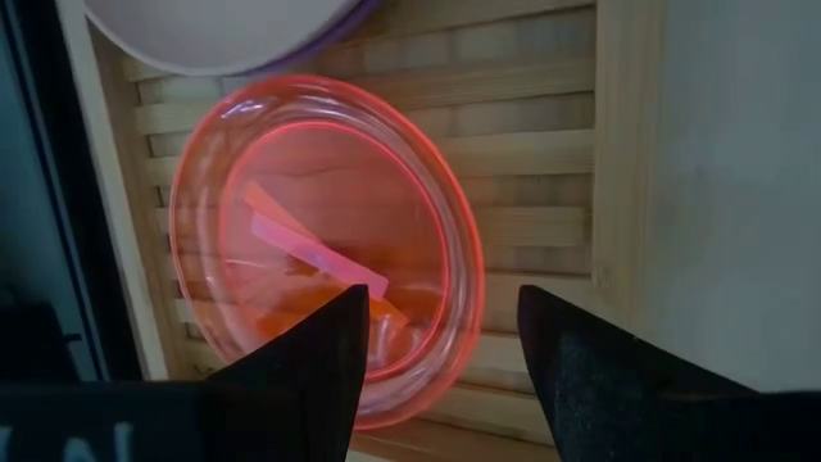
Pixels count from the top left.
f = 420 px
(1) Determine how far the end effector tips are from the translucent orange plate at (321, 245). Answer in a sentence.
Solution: From the end effector fingertips to the translucent orange plate at (321, 245) it is 0.092 m.
